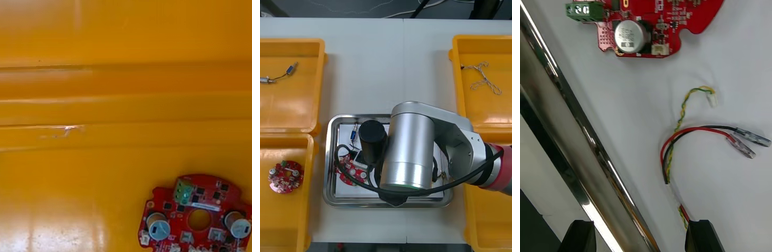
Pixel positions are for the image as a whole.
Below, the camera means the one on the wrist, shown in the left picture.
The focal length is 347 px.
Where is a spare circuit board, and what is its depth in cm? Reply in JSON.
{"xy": [197, 226], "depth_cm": 28.0}
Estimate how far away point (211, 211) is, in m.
0.28
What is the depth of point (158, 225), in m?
0.26
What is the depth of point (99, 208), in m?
0.28
